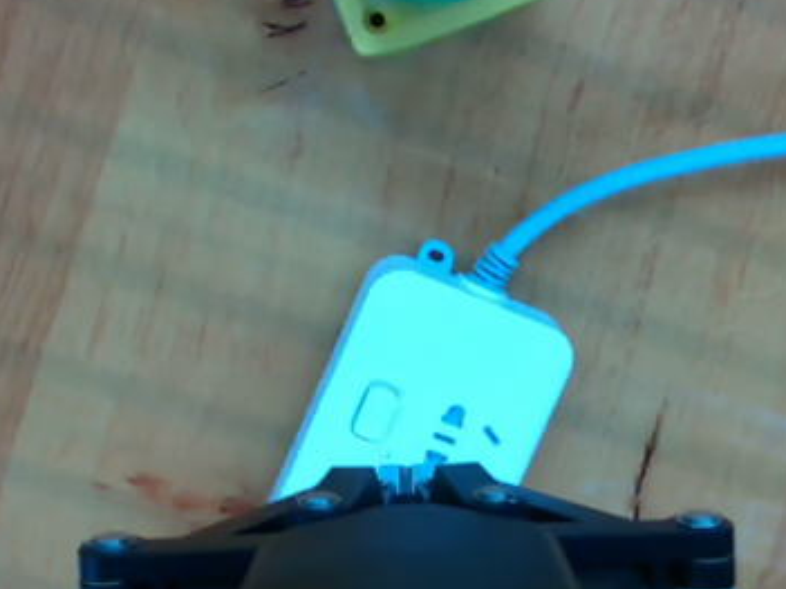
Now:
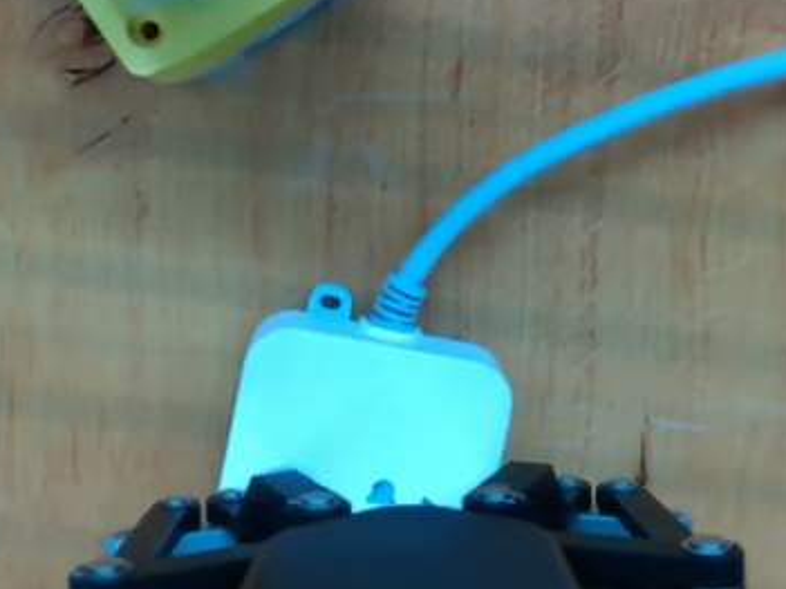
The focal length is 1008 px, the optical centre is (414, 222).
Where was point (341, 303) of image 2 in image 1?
[444, 258]
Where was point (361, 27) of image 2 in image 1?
[509, 37]
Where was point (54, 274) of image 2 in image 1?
[217, 186]
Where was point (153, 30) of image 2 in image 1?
[379, 20]
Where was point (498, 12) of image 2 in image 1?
[622, 48]
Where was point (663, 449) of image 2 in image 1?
[674, 428]
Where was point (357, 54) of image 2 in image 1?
[500, 59]
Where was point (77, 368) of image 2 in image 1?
[218, 267]
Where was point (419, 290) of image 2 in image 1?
[514, 260]
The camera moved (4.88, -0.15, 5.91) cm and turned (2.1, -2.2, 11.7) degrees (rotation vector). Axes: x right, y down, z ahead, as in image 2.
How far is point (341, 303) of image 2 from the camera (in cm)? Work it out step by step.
Same point in image 1: (444, 258)
Lens distortion: small
With the camera's turn undone = (444, 258) rotated by (-2.1, 2.2, -11.7) degrees = (493, 284)
Shift in x = 493 - 341 = 152 px
Pixels from centre = 493 - 414 = 79 px
Depth = (focal length × move right - pixels from centre × move ahead) / shift = (1008 × 4.88 - 79 × 5.91) / 152 = (4919.04 - 466.89) / 152 = 4452.15 / 152 = 29.3 cm
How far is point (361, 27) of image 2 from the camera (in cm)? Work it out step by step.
Same point in image 1: (509, 37)
Lens distortion: small
With the camera's turn undone = (509, 37) rotated by (-2.1, 2.2, -11.7) degrees = (511, 55)
Shift in x = 511 - 361 = 150 px
Pixels from centre = 511 - 414 = 97 px
Depth = (focal length × move right - pixels from centre × move ahead) / shift = (1008 × 4.88 - 97 × 5.91) / 150 = (4919.04 - 573.27) / 150 = 4345.77 / 150 = 29.0 cm
